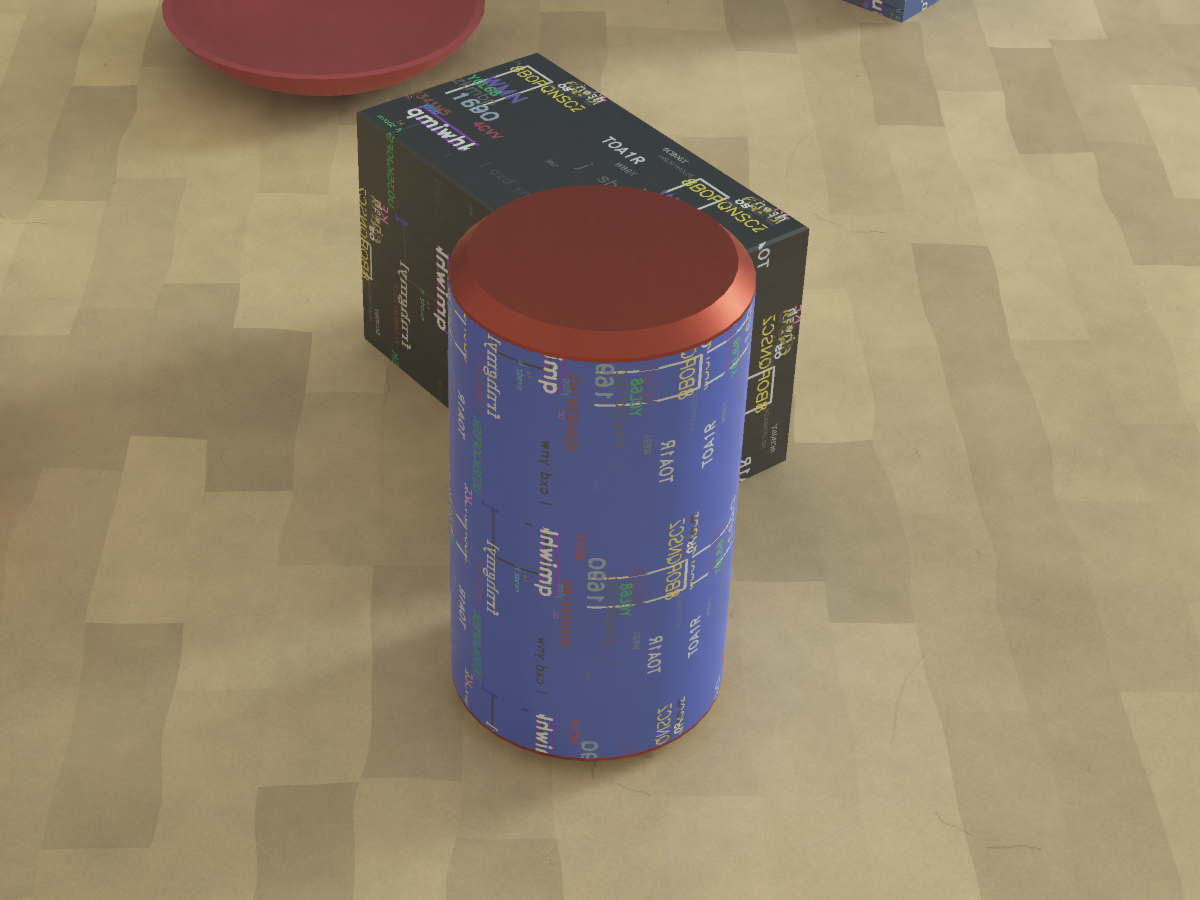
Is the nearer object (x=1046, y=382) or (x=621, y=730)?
(x=621, y=730)

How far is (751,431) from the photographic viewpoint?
62.2 cm

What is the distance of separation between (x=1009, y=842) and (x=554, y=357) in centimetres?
15.9

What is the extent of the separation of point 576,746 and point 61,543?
15.6cm

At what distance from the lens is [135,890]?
1.666ft

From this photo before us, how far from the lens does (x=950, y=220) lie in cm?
74.4

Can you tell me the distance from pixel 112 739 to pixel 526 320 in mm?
155

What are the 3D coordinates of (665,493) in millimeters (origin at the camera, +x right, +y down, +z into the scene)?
(14, 9, 495)

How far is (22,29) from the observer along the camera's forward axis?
2.718ft

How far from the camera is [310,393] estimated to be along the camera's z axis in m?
0.66

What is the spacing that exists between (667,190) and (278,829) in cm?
19.6

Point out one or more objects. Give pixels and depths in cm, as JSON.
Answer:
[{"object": "can", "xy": [594, 466], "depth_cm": 48.6}]

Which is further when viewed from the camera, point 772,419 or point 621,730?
point 772,419

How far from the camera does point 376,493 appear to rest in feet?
2.04

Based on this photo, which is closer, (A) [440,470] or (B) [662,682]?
(B) [662,682]

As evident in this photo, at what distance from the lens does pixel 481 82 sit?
0.65 meters

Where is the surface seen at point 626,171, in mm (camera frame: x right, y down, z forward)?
(7, -74, 612)

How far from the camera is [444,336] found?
63.9 centimetres
